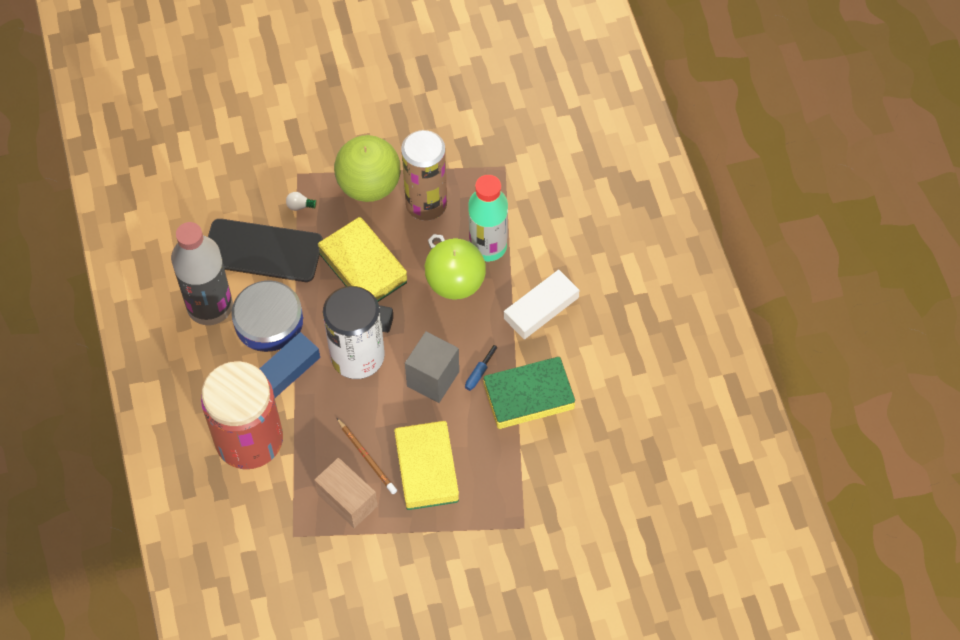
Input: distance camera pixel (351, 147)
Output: approx. 7.3 ft
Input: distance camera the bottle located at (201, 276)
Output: approx. 6.8 ft
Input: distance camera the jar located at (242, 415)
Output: approx. 6.5 ft
